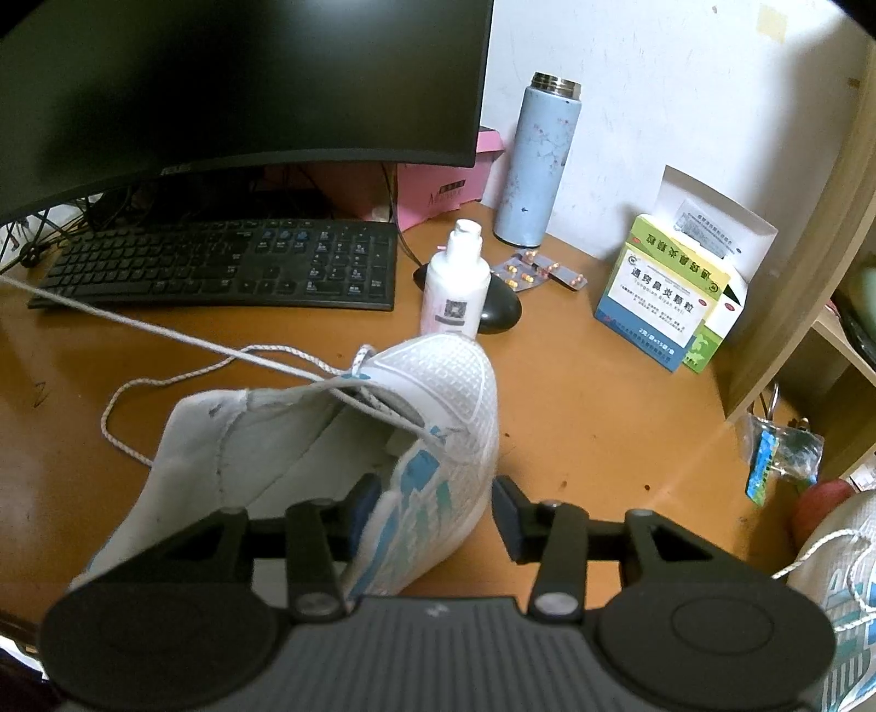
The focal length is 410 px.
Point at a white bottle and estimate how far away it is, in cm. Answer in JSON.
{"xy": [457, 291], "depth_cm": 27.2}
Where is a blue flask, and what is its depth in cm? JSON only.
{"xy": [537, 165], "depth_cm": 39.2}
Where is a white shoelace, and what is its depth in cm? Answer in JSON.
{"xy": [165, 334], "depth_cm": 30.1}
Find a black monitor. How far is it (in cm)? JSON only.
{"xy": [236, 82], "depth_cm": 24.6}
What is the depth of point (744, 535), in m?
0.238
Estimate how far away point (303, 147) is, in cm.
29.7
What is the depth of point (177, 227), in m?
0.368
